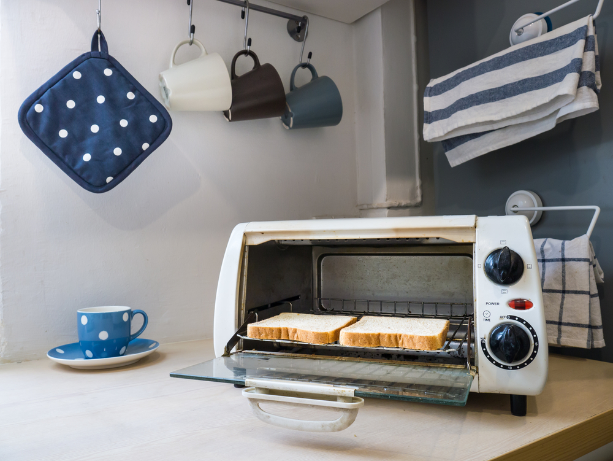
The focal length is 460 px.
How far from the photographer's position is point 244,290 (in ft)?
2.44

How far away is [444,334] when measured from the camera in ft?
2.15

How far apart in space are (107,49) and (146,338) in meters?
0.63

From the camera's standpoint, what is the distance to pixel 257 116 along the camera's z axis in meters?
1.09

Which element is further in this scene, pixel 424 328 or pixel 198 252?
pixel 198 252

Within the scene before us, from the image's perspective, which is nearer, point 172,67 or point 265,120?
point 172,67

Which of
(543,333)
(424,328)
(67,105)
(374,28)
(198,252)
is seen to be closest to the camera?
(543,333)

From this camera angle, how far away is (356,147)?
4.54 ft

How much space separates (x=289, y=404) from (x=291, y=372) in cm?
6

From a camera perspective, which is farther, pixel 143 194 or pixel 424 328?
pixel 143 194

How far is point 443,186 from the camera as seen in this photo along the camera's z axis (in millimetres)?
1323

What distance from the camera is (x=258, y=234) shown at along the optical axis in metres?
0.76

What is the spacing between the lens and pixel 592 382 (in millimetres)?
740

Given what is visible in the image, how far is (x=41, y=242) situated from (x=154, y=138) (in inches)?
12.1

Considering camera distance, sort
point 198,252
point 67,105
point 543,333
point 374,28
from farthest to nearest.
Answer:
point 374,28 > point 198,252 > point 67,105 > point 543,333

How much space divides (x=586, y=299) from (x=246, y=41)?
934 millimetres

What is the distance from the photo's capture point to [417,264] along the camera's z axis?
35.4 inches

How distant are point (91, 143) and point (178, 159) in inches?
7.8

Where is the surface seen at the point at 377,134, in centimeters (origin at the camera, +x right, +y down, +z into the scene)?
(20, -27, 131)

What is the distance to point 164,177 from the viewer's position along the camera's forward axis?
1.06 m

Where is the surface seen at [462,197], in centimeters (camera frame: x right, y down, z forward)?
(43, -9, 126)

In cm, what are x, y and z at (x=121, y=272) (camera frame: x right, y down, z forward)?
(-40, 9, 100)

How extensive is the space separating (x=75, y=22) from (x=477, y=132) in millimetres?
908
